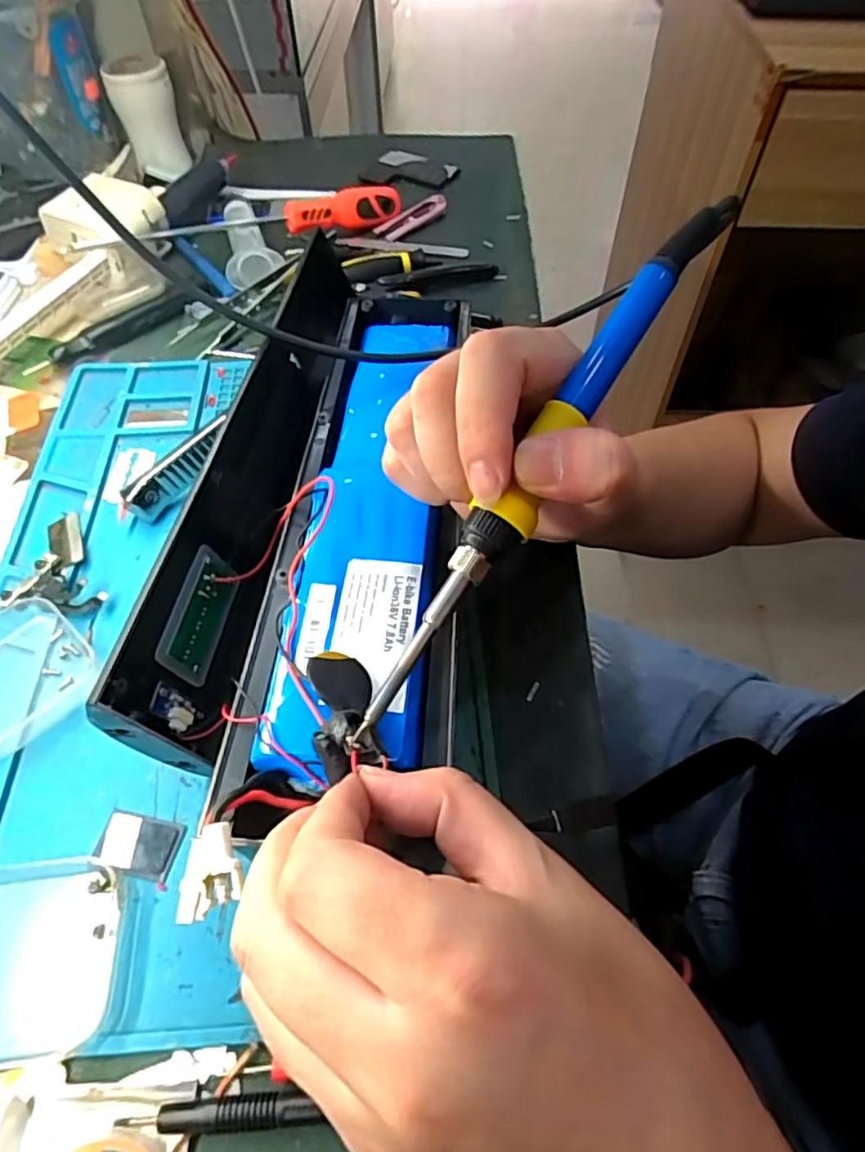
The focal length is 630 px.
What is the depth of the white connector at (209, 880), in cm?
18.5
